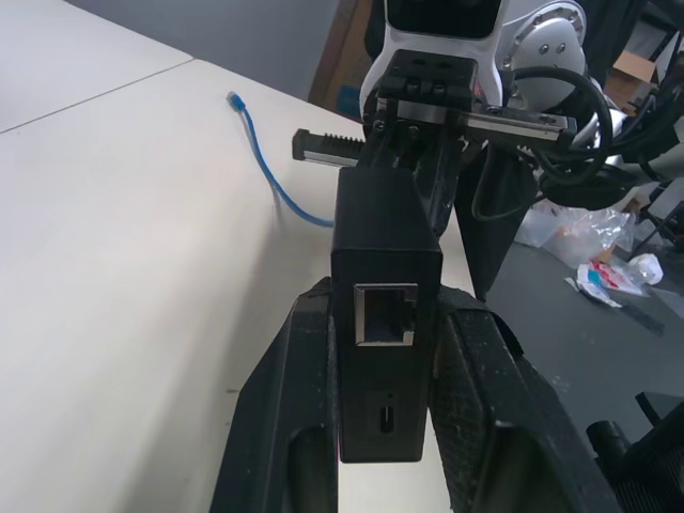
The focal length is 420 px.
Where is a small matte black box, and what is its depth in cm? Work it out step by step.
Location: (385, 322)
Edge pixels: (332, 315), (434, 315)
Apparent size = 434 - 332 = 102 px
Actual size ≈ 1.9 cm
Depth = focal length * actual size / apparent size = 420 * 1.9 / 102 = 7.8 cm
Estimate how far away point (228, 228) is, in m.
0.306
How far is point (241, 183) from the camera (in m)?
0.361
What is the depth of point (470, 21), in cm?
15.3
